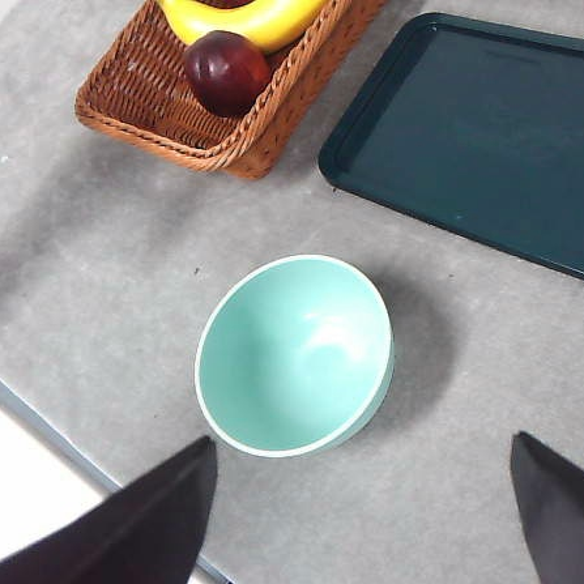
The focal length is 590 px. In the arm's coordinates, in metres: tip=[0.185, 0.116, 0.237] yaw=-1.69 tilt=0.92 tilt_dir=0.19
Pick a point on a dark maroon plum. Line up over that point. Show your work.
Dark maroon plum: at (227, 73)
Spot straight below the gripper: (516, 558)
Offset right in the picture: about -0.163 m
Offset up in the picture: about 0.331 m
Picture right, in the arm's axes = (cos(yaw), sin(yaw)) = (cos(-1.69), sin(-1.69)) = (-0.119, -0.993)
Picture up, in the arm's axes = (-sin(yaw), cos(yaw)) = (0.993, -0.119)
Move = offset right * picture right + offset up * picture up = -0.163 * (-0.119, -0.993) + 0.331 * (0.993, -0.119) = (0.348, 0.122) m
New position = tip + move = (0.185, 0.116) + (0.348, 0.122) = (0.533, 0.238) m
Distance to move = sqrt(0.348^2 + 0.122^2) = 0.369 m
Lined up to begin with (within 0.02 m)? 0.369 >= 0.02, so no
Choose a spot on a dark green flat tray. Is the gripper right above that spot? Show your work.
Dark green flat tray: at (549, 145)
Spot straight below the gripper: (516, 558)
Offset right in the picture: about 0.052 m
Offset up in the picture: about 0.246 m
Picture right, in the arm's axes = (cos(yaw), sin(yaw)) = (cos(-1.69), sin(-1.69)) = (-0.119, -0.993)
Picture up, in the arm's axes = (-sin(yaw), cos(yaw)) = (0.993, -0.119)
Move = offset right * picture right + offset up * picture up = 0.052 * (-0.119, -0.993) + 0.246 * (0.993, -0.119) = (0.238, -0.081) m
New position = tip + move = (0.185, 0.116) + (0.238, -0.081) = (0.423, 0.035) m
Distance to move = sqrt(0.238^2 + (-0.081)^2) = 0.251 m
Lined up (within 0.02 m)? 0.251 >= 0.02, so no
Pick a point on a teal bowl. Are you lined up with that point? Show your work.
Teal bowl: at (294, 353)
Spot straight below the gripper: (516, 558)
Offset right in the picture: about -0.124 m
Offset up in the picture: about 0.123 m
Picture right, in the arm's axes = (cos(yaw), sin(yaw)) = (cos(-1.69), sin(-1.69)) = (-0.119, -0.993)
Picture up, in the arm's axes = (-sin(yaw), cos(yaw)) = (0.993, -0.119)
Move = offset right * picture right + offset up * picture up = -0.124 * (-0.119, -0.993) + 0.123 * (0.993, -0.119) = (0.137, 0.108) m
New position = tip + move = (0.185, 0.116) + (0.137, 0.108) = (0.322, 0.224) m
Distance to move = sqrt(0.137^2 + 0.108^2) = 0.174 m
Lined up (within 0.02 m)? 0.174 >= 0.02, so no
